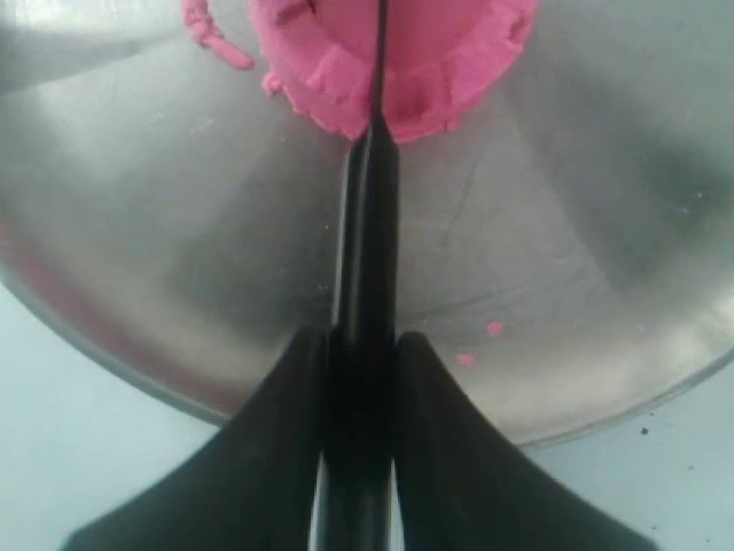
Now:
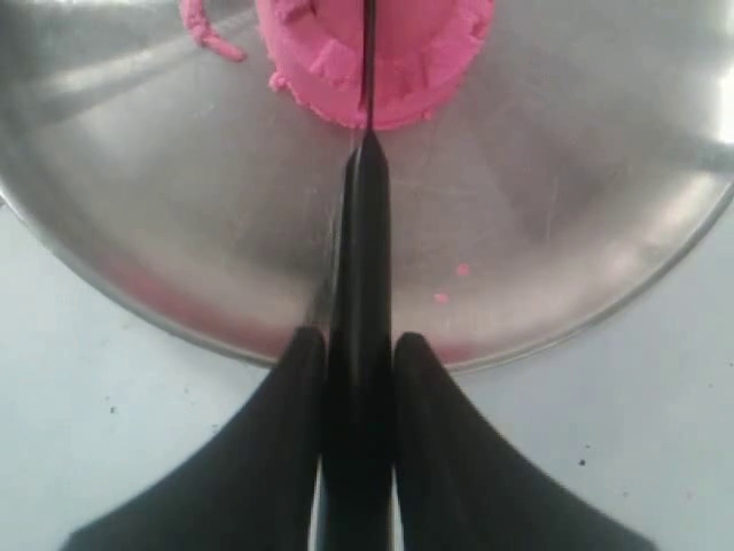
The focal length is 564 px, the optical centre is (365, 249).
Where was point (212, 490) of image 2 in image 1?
on the gripper
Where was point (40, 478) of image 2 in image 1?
[34, 432]
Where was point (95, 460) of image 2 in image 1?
[94, 414]
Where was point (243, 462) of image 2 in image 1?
on the gripper
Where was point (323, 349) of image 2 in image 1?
on the gripper
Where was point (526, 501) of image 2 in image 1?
on the gripper
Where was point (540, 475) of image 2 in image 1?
on the gripper
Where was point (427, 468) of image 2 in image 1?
on the gripper
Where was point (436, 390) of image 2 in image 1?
on the gripper
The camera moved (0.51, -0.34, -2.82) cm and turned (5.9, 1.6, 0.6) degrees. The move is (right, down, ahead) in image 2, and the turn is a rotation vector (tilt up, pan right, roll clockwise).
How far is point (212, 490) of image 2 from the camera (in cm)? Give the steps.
Same point in image 1: it moves with the camera, so can't triangulate
Depth ≈ 6.5 cm
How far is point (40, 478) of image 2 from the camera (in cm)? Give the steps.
Same point in image 1: (34, 432)
Lens distortion: small
Corrected for the turn = (34, 432) rotated by (-5.9, -1.6, -0.6) degrees = (1, 506)
Shift in x = 1 - 40 = -39 px
Pixels from centre = 1 - 365 = -364 px
Depth = (focal length × move right - pixels from centre × move ahead) / shift = (564 × 0.51 - (-364) × (-2.82)) / (-39) = (287.64 - 1026.48) / (-39) = -738.84 / (-39) = 18.9 cm
